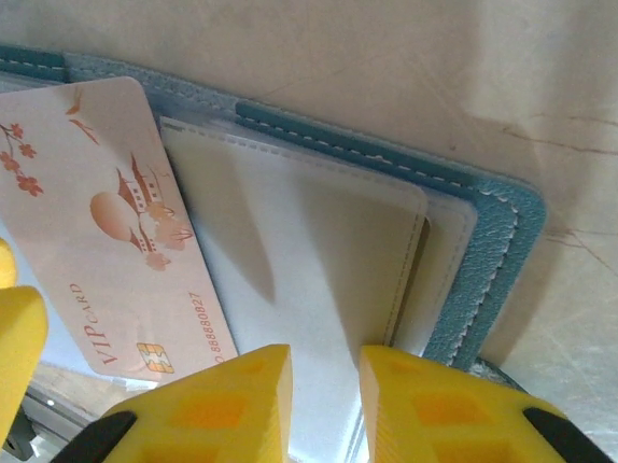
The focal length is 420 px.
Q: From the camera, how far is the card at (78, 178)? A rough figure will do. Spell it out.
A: ninety-two millimetres
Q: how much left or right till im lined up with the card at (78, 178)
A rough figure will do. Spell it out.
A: left by fifty-five millimetres
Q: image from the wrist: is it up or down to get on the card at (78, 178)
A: up
